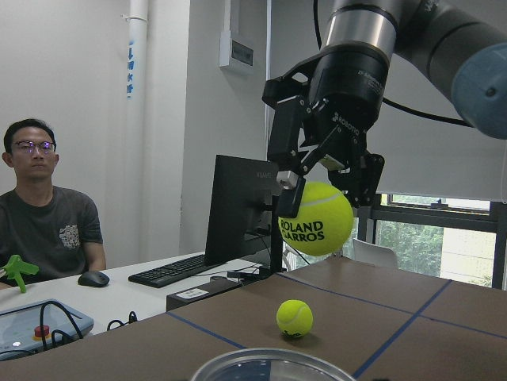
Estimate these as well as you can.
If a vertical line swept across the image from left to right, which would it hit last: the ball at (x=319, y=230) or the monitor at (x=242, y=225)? the ball
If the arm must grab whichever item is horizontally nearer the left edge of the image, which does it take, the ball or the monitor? the monitor
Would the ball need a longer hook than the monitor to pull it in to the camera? no
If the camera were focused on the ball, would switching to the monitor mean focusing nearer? no
